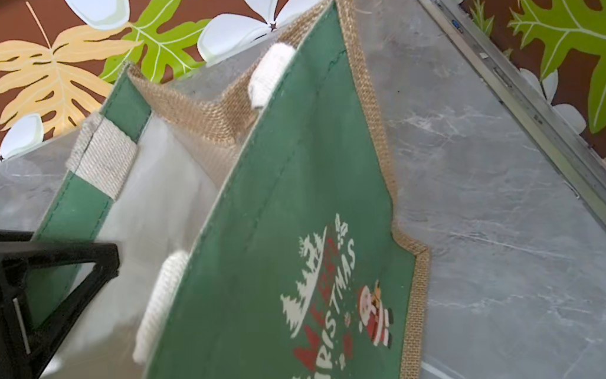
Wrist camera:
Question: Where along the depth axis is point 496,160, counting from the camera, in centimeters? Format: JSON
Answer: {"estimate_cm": 41.8}

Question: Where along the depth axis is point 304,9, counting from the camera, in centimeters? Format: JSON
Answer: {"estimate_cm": 62.0}

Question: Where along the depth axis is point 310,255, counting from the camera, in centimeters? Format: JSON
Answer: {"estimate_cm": 18.5}

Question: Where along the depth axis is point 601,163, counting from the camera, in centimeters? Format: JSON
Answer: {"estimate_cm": 45.0}

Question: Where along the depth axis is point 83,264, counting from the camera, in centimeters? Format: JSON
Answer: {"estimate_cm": 21.6}

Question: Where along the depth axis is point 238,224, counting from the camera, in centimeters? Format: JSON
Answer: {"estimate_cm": 13.8}

